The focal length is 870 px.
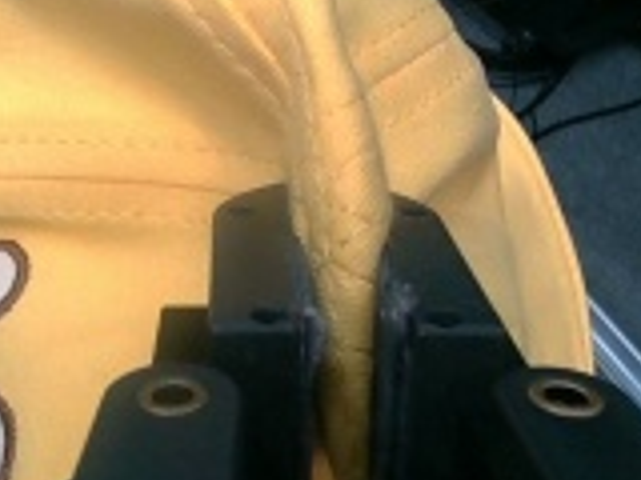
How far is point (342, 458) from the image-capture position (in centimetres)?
9.4

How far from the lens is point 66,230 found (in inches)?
4.78

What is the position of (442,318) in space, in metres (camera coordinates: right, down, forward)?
(0.011, 0.007, 0.082)

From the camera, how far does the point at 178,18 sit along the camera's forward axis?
10.2cm

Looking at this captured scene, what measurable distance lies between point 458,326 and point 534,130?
166.8 cm

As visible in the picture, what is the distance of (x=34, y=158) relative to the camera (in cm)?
11.9

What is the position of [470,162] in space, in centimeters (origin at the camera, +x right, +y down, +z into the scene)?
(2.3, -1.2, 13.8)

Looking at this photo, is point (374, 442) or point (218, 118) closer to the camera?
point (374, 442)

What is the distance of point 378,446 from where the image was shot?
8.6 centimetres

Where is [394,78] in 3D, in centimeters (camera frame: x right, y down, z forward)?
(1.0, -2.3, 12.6)

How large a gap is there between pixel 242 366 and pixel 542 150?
1.64m

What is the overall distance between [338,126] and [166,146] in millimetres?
33

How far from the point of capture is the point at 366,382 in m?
0.09

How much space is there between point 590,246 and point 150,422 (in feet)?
5.05

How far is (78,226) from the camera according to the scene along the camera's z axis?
121 mm

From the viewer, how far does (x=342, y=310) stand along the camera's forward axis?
9.4cm

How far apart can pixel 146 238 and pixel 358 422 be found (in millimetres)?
43

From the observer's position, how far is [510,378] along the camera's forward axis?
0.08 meters

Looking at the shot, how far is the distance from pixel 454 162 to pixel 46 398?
6.9 centimetres

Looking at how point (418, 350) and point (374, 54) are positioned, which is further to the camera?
point (374, 54)

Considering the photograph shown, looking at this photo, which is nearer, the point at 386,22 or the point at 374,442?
the point at 374,442
